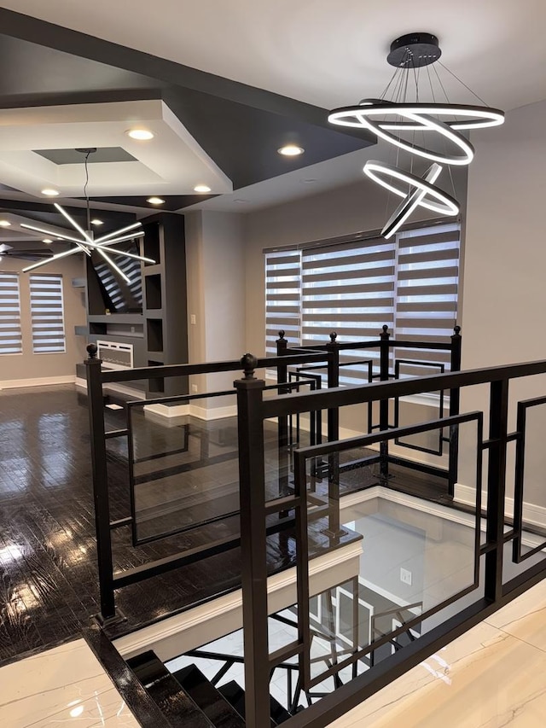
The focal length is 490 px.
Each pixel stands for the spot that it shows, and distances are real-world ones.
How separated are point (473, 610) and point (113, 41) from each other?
2.99 m

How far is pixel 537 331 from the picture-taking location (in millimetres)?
3270

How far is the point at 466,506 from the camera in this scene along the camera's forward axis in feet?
11.9

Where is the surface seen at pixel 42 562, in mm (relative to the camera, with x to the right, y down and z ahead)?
(-1223, 1053, 2582)

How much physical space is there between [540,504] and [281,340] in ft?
6.98

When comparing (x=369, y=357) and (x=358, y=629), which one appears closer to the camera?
(x=358, y=629)

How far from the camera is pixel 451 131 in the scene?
219cm

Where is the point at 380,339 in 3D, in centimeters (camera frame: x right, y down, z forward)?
(101, -23, 455)

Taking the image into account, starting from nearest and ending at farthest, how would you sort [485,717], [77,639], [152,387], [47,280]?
1. [485,717]
2. [77,639]
3. [152,387]
4. [47,280]

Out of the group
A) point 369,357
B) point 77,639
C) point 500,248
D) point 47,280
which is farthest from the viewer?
point 47,280

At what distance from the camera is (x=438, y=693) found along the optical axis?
5.30 ft

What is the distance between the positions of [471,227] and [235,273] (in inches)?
141

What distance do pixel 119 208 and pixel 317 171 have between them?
2.86 metres

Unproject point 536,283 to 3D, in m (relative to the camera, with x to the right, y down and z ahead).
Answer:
(1.76, -0.54, 3.25)

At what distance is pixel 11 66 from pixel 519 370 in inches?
107

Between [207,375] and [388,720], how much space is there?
16.8 ft

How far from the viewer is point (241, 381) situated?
1.19 metres

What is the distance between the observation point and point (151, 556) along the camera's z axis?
273cm

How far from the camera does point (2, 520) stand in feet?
10.4

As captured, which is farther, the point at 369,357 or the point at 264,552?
the point at 369,357

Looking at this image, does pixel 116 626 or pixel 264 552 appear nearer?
pixel 264 552

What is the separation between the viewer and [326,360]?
3410mm

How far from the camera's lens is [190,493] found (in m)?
3.05
